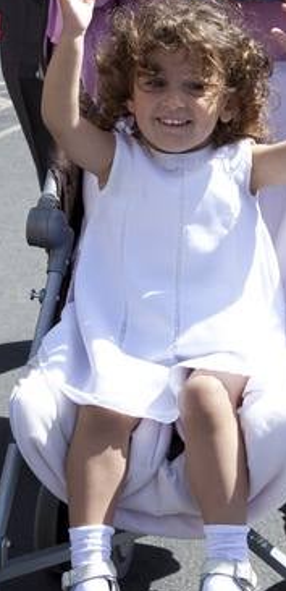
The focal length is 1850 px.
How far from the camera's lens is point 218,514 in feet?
9.97

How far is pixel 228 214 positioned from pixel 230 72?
260mm

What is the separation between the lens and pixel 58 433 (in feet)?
10.2

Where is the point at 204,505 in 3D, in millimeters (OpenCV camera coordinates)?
(100, 340, 3051)

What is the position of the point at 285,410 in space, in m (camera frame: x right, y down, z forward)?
(0.23, 0.19, 3.08)

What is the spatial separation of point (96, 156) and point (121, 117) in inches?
4.0

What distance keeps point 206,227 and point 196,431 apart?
0.44 m

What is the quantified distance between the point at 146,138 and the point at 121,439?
2.04ft

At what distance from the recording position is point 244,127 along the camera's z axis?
343 cm

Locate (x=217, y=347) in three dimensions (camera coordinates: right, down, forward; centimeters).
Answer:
(13, 9, 322)

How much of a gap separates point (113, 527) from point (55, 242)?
21.4 inches

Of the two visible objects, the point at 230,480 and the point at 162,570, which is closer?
the point at 230,480

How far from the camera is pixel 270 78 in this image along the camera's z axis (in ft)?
12.1

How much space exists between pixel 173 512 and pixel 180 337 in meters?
0.31

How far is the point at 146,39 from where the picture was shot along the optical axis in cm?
335

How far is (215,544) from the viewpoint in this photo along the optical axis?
9.91 ft

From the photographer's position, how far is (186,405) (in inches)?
122

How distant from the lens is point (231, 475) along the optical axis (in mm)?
3053

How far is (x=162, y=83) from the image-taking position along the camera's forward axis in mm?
3364
